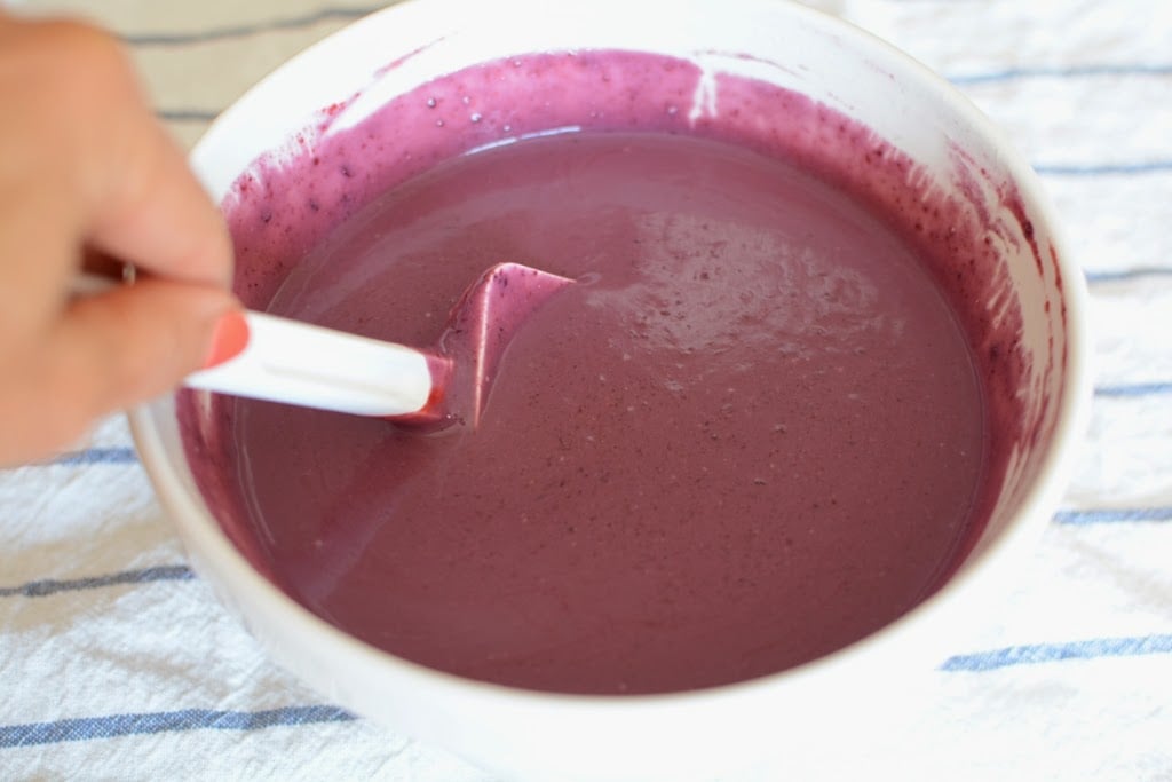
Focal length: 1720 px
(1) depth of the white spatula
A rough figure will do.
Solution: 44 cm
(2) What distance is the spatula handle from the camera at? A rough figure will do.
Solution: 41 cm
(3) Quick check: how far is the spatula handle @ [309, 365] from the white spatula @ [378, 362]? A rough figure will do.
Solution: 3 cm
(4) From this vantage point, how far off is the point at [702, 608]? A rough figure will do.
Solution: 43 cm
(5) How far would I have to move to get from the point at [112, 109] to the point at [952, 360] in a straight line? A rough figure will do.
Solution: 26 cm
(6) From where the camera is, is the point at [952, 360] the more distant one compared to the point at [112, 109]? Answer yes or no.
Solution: Yes
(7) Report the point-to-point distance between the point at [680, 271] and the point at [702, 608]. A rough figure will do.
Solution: 12 cm
